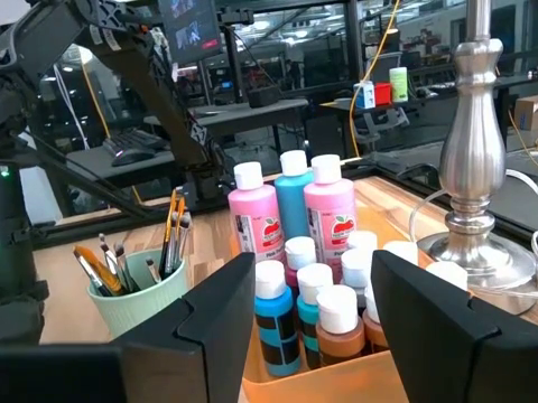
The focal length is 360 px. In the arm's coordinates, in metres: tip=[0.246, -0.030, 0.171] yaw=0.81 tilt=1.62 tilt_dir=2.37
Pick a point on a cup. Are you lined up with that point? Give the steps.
Cup: pixel (127, 309)
Where the gripper would land if lowered straight down: below the image
Offset right in the image ≈ -0.158 m
Offset up in the image ≈ 0.155 m
Image right, in the arm's axes = (cos(yaw), sin(yaw)) = (cos(0.81), sin(0.81)) = (0.689, 0.724)
Image up, in the arm's axes = (-sin(yaw), cos(yaw)) = (-0.724, 0.689)
Move = offset right × image right + offset up × image up = -0.158 × (0.689, 0.724) + 0.155 × (-0.724, 0.689) = (-0.221, -0.008) m
Goal = tip + move = (0.246, -0.030) + (-0.221, -0.008) = (0.025, -0.038) m
Distance to move = √((-0.221)² + (-0.008)²) = 0.221 m
Lined up (within 0.02 m)? 0.221 ≥ 0.02, so no
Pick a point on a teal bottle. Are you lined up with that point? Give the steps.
Teal bottle: pixel (296, 177)
Where the gripper would land if lowered straight down: below the image
Offset right in the image ≈ -0.006 m
Offset up in the image ≈ 0.279 m
Image right, in the arm's axes = (cos(yaw), sin(yaw)) = (cos(0.81), sin(0.81)) = (0.689, 0.724)
Image up, in the arm's axes = (-sin(yaw), cos(yaw)) = (-0.724, 0.689)
Move = offset right × image right + offset up × image up = -0.006 × (0.689, 0.724) + 0.279 × (-0.724, 0.689) = (-0.206, 0.188) m
Goal = tip + move = (0.246, -0.030) + (-0.206, 0.188) = (0.040, 0.158) m
Distance to move = √((-0.206)² + 0.188²) = 0.279 m
Lined up (within 0.02 m)? 0.279 ≥ 0.02, so no
